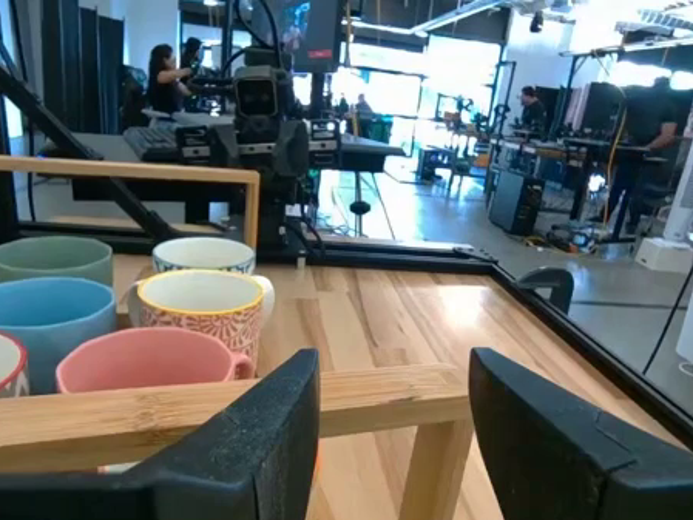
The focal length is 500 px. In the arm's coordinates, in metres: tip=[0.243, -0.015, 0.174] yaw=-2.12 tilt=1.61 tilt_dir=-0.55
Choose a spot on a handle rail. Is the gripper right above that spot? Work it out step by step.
Handle rail: pixel (94, 415)
Where the gripper would land: below the picture
Offset right in the picture: about -0.074 m
Offset up in the picture: about 0.013 m
Picture right, in the arm's axes = (cos(yaw), sin(yaw)) = (cos(-2.12), sin(-2.12)) = (-0.522, -0.853)
Picture up, in the arm's axes = (-sin(yaw), cos(yaw)) = (0.853, -0.522)
Move = offset right * picture right + offset up * picture up = -0.074 * (-0.522, -0.853) + 0.013 * (0.853, -0.522) = (0.050, 0.056) m
Goal = tip + move = (0.243, -0.015) + (0.050, 0.056) = (0.293, 0.041) m
Distance to move = sqrt(0.050^2 + 0.056^2) = 0.075 m
Lined up (within 0.02 m)? 0.075 >= 0.02, so no
